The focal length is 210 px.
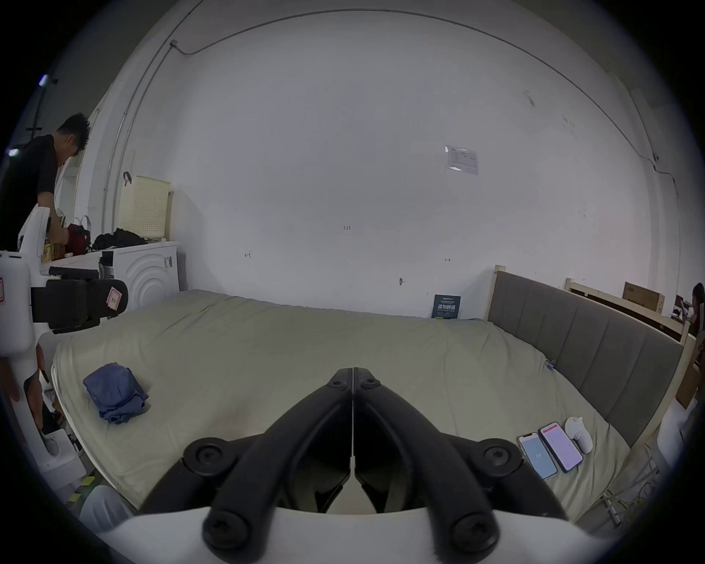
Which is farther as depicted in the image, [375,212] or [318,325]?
[375,212]

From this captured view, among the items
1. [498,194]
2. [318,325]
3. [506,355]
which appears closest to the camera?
[506,355]

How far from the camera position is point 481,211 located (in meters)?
1.083

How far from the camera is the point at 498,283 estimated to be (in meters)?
1.027

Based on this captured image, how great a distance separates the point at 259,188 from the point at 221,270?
0.617 metres

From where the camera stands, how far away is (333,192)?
3.746 feet

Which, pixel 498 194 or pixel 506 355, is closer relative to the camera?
pixel 506 355

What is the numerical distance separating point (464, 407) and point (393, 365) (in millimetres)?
270

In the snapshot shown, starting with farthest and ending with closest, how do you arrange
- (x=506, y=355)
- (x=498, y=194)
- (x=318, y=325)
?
(x=498, y=194), (x=318, y=325), (x=506, y=355)

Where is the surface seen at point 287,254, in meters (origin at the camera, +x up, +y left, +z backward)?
(0.170, 0.398, -1.229)

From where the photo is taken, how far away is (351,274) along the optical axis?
1.218 metres

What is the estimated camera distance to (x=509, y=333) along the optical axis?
2.732ft

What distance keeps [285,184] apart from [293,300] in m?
0.723

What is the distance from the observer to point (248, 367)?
21.85 inches

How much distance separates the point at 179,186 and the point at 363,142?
4.878 ft

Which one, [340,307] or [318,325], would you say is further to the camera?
[340,307]

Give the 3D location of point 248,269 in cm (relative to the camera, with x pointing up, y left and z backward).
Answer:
(8.4, 69.2, -126.7)

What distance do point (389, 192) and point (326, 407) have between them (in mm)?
1211

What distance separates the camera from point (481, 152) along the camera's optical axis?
1.006 m

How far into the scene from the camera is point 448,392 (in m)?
0.503

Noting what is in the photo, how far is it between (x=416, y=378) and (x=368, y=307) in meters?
0.696

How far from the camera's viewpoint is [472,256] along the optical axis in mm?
1139

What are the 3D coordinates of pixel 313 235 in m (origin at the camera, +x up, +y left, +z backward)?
(0.274, 0.235, -1.198)
